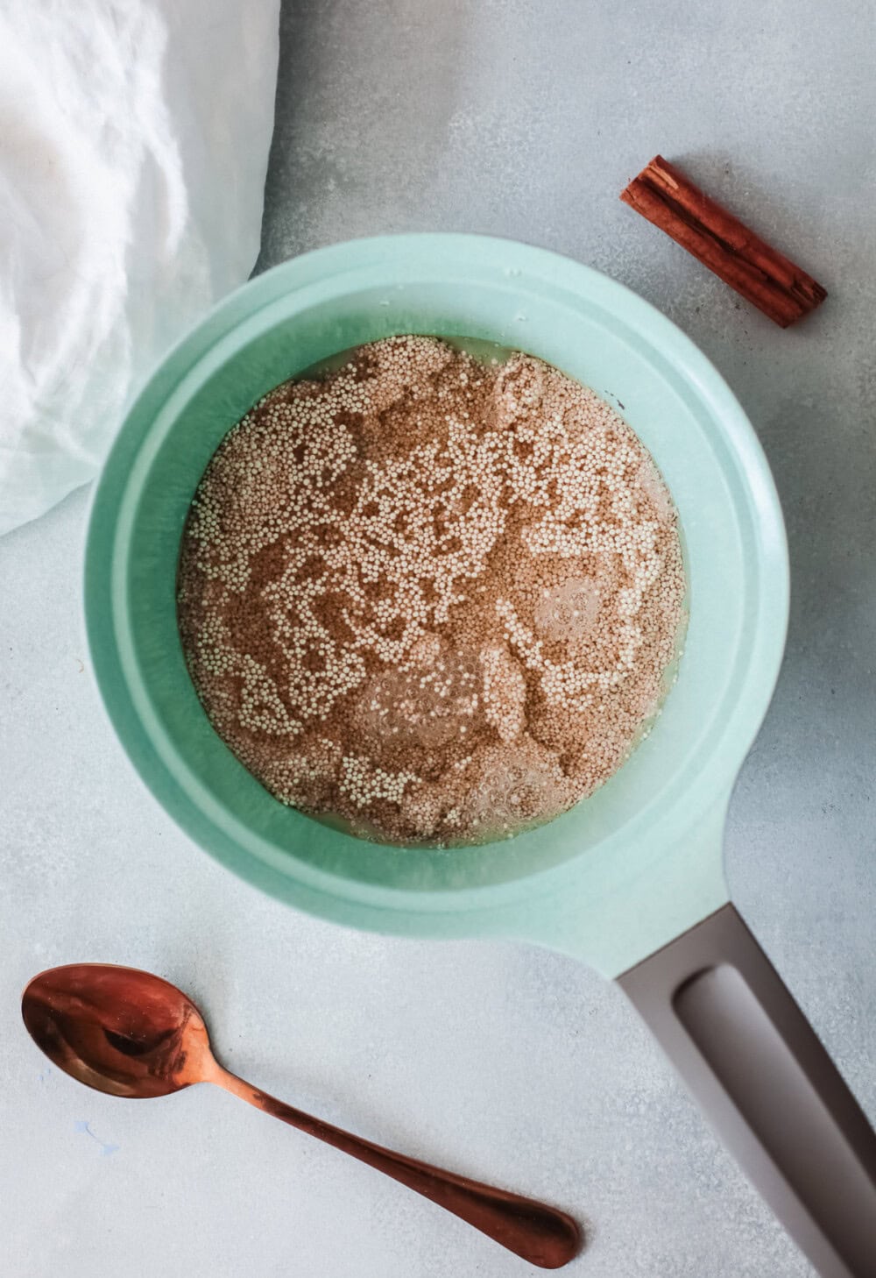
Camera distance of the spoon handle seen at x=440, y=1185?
About 35.1 cm.
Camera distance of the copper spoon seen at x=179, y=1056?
About 35.4 cm.
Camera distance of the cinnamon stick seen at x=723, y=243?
About 33.2 cm.
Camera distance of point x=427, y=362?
About 33.1 cm.
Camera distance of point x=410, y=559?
About 33.4 cm.
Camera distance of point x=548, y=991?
About 35.4 cm.
